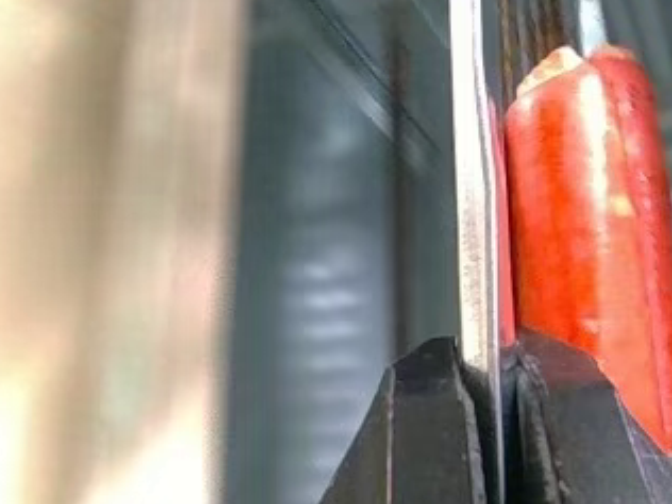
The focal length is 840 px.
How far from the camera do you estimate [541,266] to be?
0.11 metres

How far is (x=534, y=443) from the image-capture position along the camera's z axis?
6.9cm

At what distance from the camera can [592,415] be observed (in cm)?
6.9

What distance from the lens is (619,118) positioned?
0.358 feet

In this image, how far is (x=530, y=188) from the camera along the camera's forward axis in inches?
4.31

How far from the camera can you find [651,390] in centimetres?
9.7

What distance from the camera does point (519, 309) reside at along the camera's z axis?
0.11 m

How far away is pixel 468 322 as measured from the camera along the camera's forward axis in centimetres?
9.0
